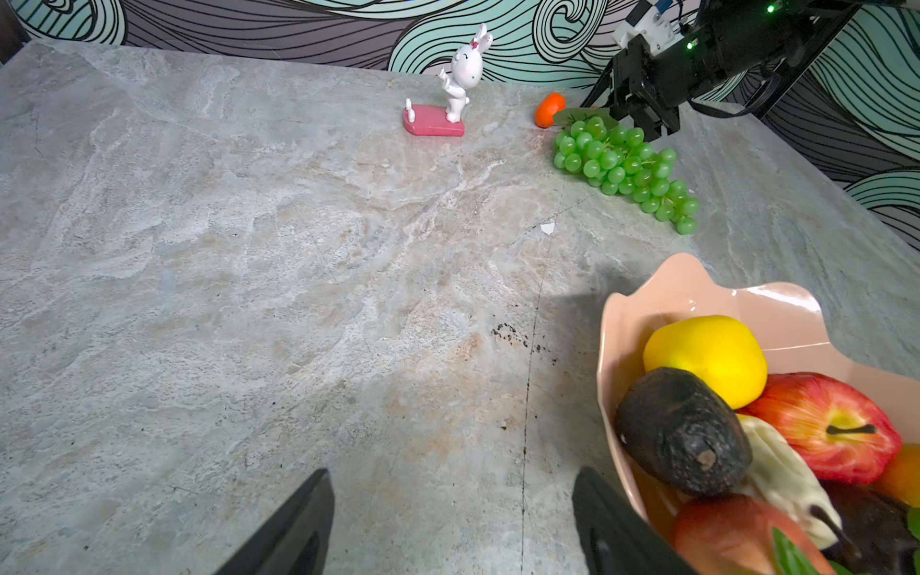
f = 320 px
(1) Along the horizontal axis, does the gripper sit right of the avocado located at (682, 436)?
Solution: no
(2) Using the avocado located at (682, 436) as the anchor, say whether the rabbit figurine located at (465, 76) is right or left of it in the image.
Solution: left
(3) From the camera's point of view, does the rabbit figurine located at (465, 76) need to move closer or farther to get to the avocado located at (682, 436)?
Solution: closer
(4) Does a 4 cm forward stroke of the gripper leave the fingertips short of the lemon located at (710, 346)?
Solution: yes
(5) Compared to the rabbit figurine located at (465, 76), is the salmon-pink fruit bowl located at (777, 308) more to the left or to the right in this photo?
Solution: right
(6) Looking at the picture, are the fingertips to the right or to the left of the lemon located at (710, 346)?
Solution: left
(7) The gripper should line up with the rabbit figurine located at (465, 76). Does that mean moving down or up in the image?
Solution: up
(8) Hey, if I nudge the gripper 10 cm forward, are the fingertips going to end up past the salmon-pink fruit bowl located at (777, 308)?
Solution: no
